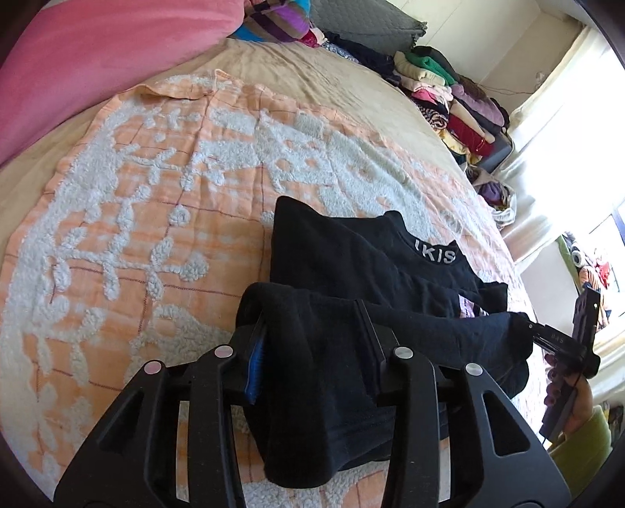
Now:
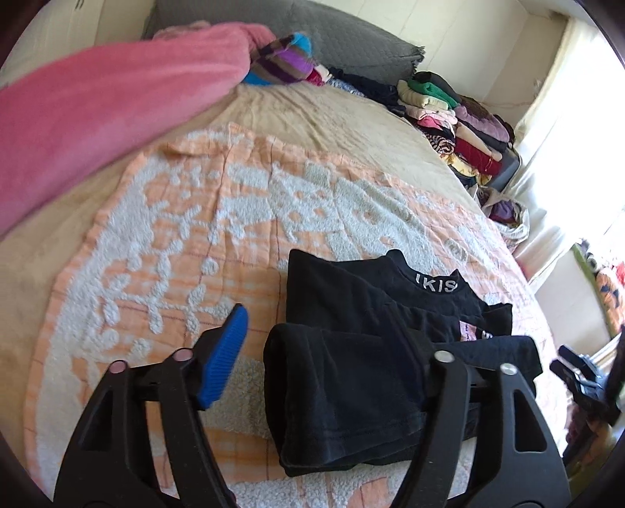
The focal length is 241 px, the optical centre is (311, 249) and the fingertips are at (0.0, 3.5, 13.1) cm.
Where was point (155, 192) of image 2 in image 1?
[125, 135]
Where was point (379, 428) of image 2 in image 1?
[384, 420]
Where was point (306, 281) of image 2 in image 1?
[296, 235]
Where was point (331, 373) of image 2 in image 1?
[321, 348]
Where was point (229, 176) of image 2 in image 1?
[211, 119]
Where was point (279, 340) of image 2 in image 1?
[256, 305]
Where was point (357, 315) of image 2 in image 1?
[355, 278]
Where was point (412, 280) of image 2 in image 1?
[411, 246]
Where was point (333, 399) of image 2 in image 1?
[330, 383]
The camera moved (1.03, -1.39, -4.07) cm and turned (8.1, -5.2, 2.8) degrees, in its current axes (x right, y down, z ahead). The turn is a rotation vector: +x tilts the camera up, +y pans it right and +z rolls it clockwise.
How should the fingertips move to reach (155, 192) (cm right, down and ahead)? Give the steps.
In image 1: (125, 135)
Lens distortion: too large to triangulate
Depth by eye ~ 25.8 cm
Right of the camera ~ -20.3 cm
Down from the camera ~ -7.4 cm
Offset = (right, down, depth) - fingertips = (-20.3, -7.4, 25.8) - (0.0, 3.5, 13.1) = (-20.3, -10.9, 12.7) cm
If I closed now, would that point be between the fingertips? no
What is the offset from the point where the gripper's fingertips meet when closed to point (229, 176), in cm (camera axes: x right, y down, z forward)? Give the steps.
In image 1: (211, 119)
Lens distortion: too large to triangulate
Depth by eye ~ 32.5 cm
Right of the camera ~ -12.0 cm
Down from the camera ~ -10.7 cm
Offset = (right, down, depth) - fingertips = (-12.0, -10.7, 32.5) - (0.0, 3.5, 13.1) = (-12.0, -14.2, 19.4) cm
If I closed now, would that point be between the fingertips? no
